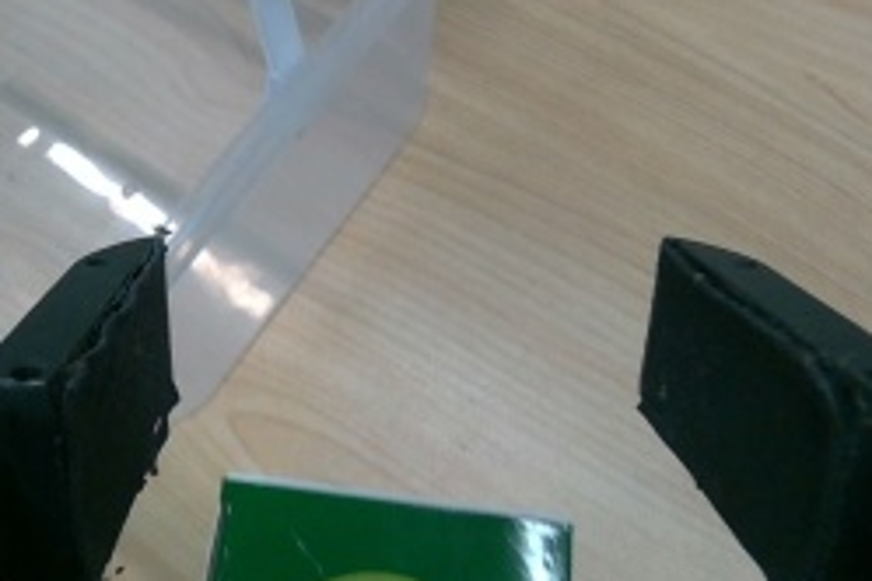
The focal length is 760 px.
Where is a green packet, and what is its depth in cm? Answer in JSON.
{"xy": [351, 575], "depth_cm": 15.4}
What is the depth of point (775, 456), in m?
0.075
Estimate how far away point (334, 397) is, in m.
0.248
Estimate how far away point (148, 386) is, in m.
0.089
